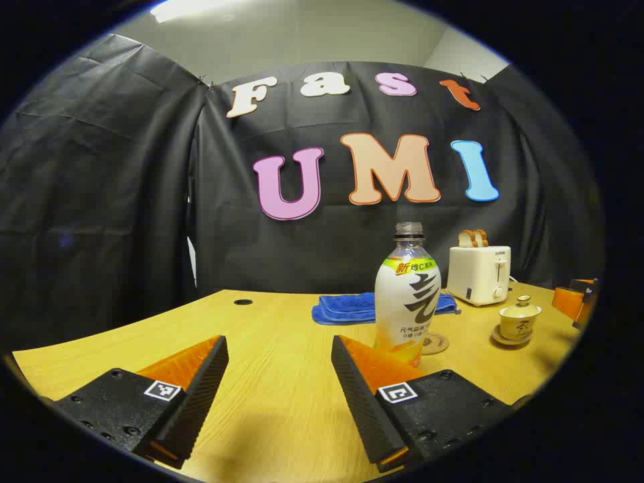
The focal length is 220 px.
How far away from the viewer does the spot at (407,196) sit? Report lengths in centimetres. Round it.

roughly 78 cm

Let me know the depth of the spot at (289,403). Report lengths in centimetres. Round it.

roughly 17 cm

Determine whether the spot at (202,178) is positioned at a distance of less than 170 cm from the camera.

yes

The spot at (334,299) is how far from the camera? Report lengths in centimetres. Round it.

roughly 55 cm

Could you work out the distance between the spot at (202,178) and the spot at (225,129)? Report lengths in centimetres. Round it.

roughly 35 cm

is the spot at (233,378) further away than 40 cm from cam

no

